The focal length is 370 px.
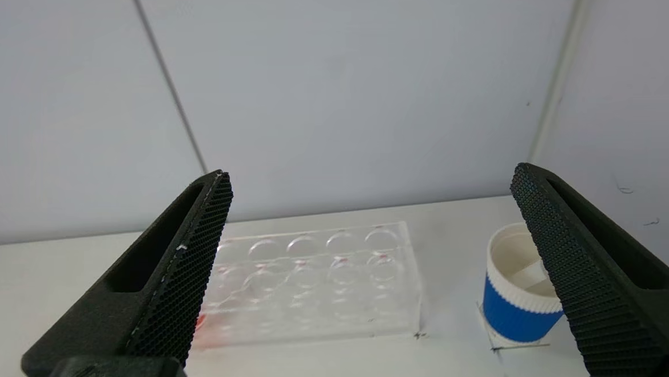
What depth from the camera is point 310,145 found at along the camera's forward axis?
1.423 ft

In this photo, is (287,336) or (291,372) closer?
(291,372)

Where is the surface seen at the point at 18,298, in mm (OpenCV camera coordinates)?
(-357, 124, 424)

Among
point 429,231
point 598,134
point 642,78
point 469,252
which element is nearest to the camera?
point 642,78

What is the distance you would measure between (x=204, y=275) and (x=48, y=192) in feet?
1.565

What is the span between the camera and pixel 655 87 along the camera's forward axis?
0.927 feet

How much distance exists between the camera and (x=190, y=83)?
379 millimetres

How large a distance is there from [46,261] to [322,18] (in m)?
0.440

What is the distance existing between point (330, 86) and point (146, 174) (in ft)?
0.806

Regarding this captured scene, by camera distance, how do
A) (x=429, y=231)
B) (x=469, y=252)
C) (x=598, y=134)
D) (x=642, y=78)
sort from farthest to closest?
1. (x=429, y=231)
2. (x=469, y=252)
3. (x=598, y=134)
4. (x=642, y=78)

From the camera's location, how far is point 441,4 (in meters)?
0.344

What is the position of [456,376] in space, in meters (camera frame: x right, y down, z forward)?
(0.105, 0.160, 0.312)

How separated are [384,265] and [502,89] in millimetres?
230

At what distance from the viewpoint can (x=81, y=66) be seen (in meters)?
0.363

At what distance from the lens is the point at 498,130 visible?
436 millimetres

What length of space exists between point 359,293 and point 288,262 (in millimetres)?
86

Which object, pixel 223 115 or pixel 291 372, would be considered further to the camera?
pixel 223 115

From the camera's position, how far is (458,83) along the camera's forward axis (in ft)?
1.295

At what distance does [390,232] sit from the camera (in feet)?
1.216

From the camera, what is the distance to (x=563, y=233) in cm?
9.4

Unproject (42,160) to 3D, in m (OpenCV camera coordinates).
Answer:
(-0.334, -0.032, 0.430)

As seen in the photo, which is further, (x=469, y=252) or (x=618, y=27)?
(x=469, y=252)
